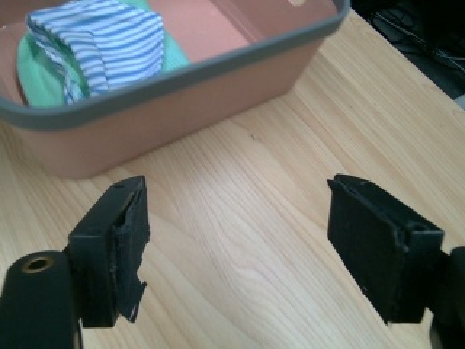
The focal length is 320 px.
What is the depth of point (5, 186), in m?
0.23
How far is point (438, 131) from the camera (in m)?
0.33
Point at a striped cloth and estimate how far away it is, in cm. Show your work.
Location: (99, 35)
Edge pixels: (50, 58), (161, 22)
Size in pixels = √((161 - 50)² + (58 - 22)²) = 117 px
Physical size ≈ 9.7 cm
Distance = focal length × physical size / size in pixels = 320 × 9.7 / 117 = 26.5 cm
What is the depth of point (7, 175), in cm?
22.9
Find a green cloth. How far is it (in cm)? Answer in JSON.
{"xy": [41, 80], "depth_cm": 25.9}
